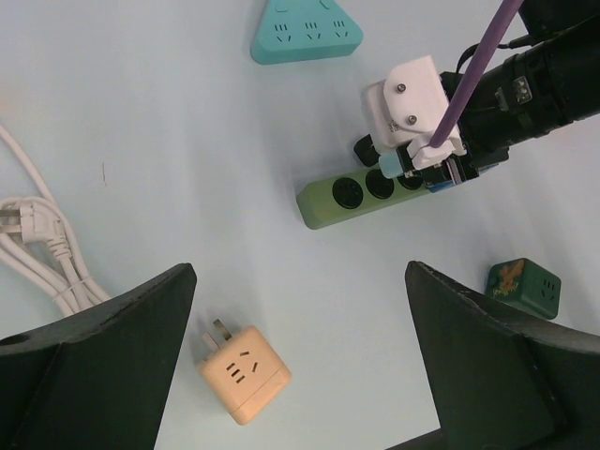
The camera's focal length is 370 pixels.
**What distance is there between the surface at <382, 15> and the surface at <204, 102>?**
~32.9 centimeters.

**The surface at <405, 97> is it farther from camera than the surface at <187, 142>? Reply YES or NO.**
NO.

**The surface at <204, 102> and the surface at <54, 294>: which of them is farther from the lens?**
The surface at <204, 102>.

